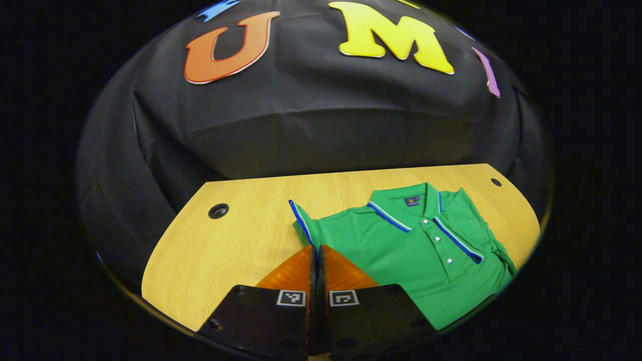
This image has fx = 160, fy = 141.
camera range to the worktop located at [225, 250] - 8 inches
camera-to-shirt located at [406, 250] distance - 8 inches
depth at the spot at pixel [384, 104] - 12 inches
